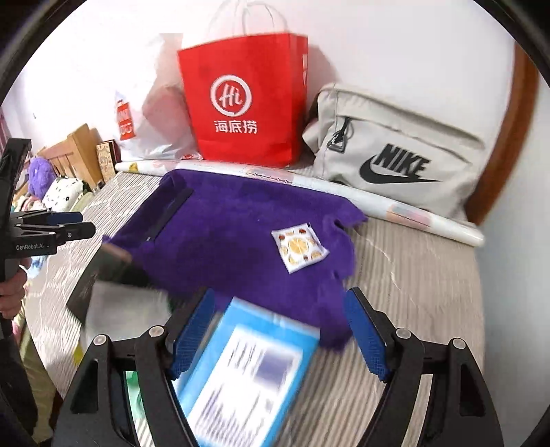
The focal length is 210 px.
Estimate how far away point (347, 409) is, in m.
0.164
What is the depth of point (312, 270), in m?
0.266
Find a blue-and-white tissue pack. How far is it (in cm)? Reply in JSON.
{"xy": [235, 398], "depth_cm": 13.4}
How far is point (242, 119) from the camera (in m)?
0.353
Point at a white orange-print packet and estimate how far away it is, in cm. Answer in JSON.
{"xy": [300, 249], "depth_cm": 28.7}
